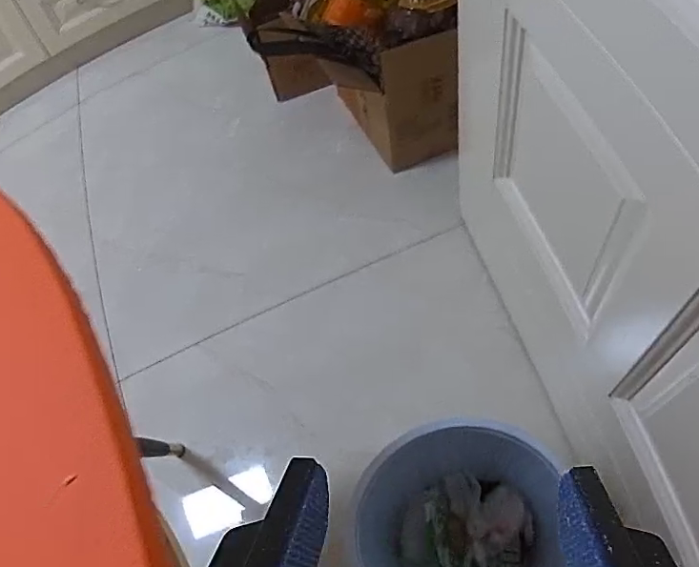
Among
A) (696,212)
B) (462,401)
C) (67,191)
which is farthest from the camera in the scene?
(67,191)

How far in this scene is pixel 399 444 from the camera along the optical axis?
22.84 inches

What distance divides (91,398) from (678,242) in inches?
14.76

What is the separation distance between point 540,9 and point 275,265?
0.695 metres

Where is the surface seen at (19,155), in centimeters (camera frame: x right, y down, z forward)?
(-84.4, -33.2, 133.8)

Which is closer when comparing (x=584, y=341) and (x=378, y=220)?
(x=584, y=341)

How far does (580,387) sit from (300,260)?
534mm

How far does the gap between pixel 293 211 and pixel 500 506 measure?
2.085 feet

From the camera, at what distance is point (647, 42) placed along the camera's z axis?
0.322 m

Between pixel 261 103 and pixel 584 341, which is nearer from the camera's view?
pixel 584 341

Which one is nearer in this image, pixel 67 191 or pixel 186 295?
pixel 186 295

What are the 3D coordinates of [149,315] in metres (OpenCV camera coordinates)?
(-0.366, 0.054, 1.050)

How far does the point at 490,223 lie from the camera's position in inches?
33.29

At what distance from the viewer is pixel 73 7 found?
1286 mm

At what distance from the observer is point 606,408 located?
0.628m

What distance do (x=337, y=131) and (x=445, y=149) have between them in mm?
231

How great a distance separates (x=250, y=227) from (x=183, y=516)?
0.521 meters

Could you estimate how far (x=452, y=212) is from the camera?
1034 mm

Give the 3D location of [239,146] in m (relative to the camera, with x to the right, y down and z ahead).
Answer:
(-0.229, -0.281, 1.199)

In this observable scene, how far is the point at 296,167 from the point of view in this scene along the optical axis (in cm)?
114.5

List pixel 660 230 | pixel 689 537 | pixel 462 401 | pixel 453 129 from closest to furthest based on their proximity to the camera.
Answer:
pixel 660 230 → pixel 689 537 → pixel 462 401 → pixel 453 129

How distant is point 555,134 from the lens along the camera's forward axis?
536 mm

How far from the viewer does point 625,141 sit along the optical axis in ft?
1.313
